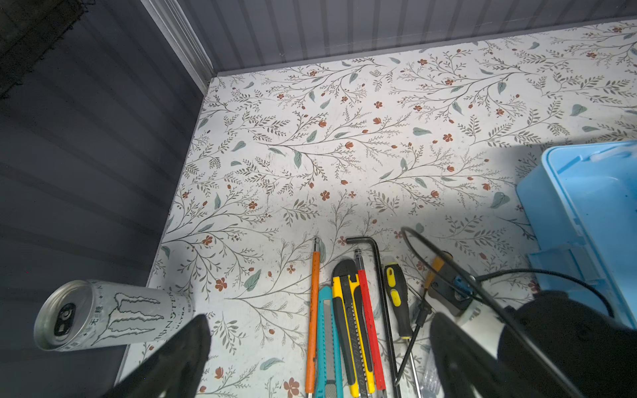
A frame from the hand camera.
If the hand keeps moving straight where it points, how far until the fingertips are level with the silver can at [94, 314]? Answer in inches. 3.1 in.
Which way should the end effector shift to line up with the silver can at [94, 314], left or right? It's left for the silver can at [94, 314].
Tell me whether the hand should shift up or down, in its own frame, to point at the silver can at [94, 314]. It's down.
